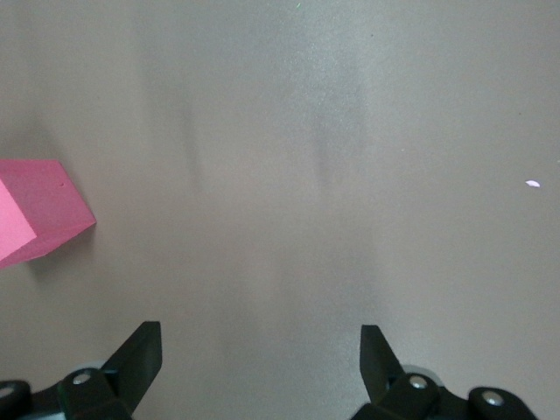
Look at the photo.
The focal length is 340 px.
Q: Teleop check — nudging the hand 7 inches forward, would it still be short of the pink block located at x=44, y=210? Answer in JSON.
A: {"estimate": false}
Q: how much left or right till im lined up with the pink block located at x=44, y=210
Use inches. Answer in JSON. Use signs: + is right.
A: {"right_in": -6.2}
